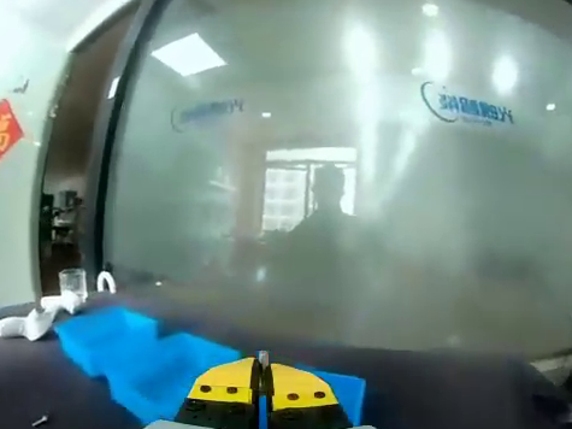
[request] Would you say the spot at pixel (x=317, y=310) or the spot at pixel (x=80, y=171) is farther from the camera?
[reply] The spot at pixel (x=80, y=171)
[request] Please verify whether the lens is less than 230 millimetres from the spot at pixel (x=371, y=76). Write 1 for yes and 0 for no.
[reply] 0
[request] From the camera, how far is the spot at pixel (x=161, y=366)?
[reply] 290 millimetres
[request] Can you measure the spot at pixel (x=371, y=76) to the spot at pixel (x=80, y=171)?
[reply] 1806 millimetres
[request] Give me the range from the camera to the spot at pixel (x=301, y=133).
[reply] 529 millimetres
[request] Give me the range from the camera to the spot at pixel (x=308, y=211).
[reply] 517 millimetres
